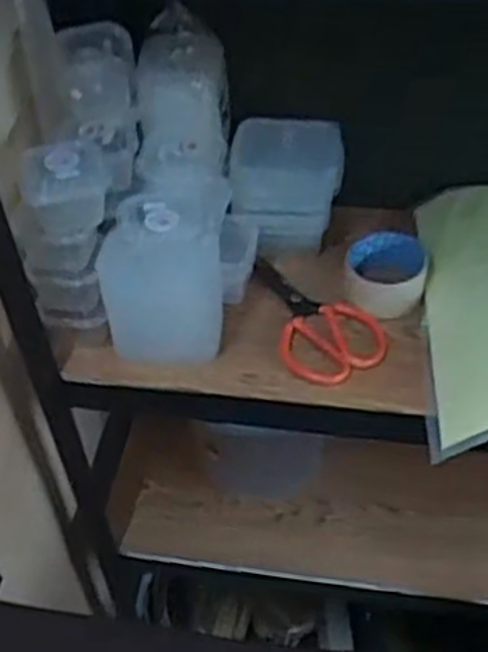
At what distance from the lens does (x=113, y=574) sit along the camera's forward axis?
4.250ft

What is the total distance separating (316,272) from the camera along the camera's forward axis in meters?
0.983

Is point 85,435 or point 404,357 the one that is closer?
point 404,357

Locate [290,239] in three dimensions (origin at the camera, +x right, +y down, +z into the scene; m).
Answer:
(0.050, -0.092, 0.993)

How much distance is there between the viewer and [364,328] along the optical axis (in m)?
0.949

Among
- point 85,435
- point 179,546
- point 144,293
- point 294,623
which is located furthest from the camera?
point 294,623

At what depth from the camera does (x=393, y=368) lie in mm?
896

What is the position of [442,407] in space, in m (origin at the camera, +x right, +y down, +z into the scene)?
(0.197, 0.082, 0.893)

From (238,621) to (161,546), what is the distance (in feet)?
0.958

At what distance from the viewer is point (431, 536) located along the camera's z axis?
1.157 m

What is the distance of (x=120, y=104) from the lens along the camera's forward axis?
0.923 meters

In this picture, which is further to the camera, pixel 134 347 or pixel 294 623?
pixel 294 623

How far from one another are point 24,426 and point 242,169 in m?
0.405

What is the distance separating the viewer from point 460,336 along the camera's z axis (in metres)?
0.897

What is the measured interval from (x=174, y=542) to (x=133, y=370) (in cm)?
36.0

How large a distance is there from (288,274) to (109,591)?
2.064ft

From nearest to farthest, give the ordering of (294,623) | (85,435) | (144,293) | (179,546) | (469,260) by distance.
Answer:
(144,293)
(469,260)
(85,435)
(179,546)
(294,623)

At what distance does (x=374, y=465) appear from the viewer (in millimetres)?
1204

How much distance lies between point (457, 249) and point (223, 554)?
50.9 cm

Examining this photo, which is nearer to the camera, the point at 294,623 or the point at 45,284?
the point at 45,284

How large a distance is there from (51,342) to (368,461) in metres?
0.502

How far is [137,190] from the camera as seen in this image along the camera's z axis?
0.848 meters

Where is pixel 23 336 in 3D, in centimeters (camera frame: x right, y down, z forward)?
(-22.2, 1.1, 89.2)
